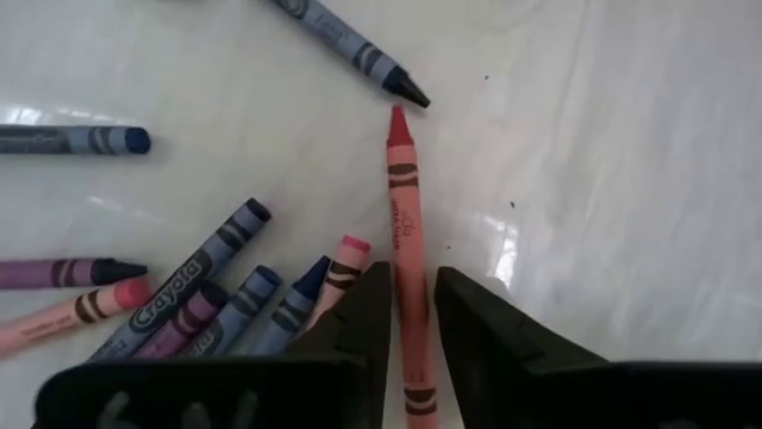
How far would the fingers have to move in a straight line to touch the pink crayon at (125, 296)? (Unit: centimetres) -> It's 7.9 cm.
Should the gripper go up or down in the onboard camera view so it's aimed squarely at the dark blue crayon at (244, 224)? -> Go up.
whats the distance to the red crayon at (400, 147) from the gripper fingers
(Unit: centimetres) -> My estimate: 3.8 cm.
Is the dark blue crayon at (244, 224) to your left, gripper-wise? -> Yes
